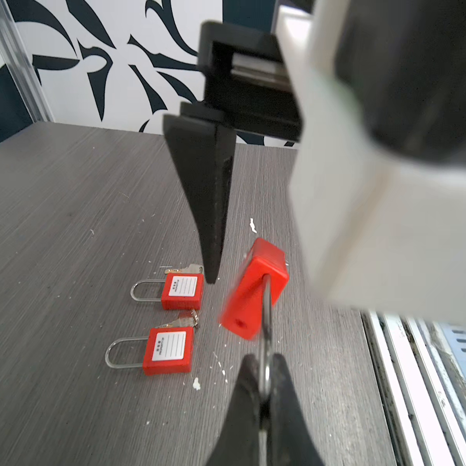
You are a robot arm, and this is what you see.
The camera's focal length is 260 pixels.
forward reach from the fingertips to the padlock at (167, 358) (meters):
0.116
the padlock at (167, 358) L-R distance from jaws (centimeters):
left 9.2
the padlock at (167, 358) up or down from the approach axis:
down
